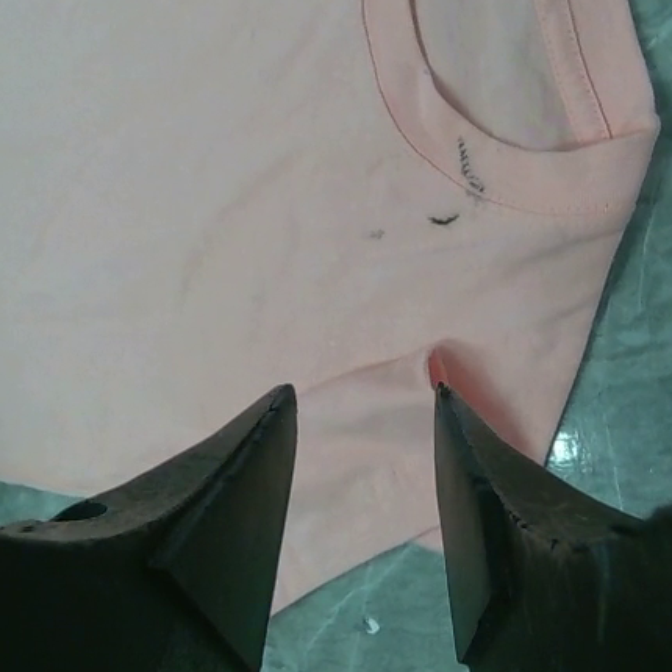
How far does the collar near (497, 172) sit to either side of the jaws? (Unit: m)
Right 0.046 meters
Compute the depth of the collar near (497, 172) in camera coordinates. (Unit: m)
0.224 meters
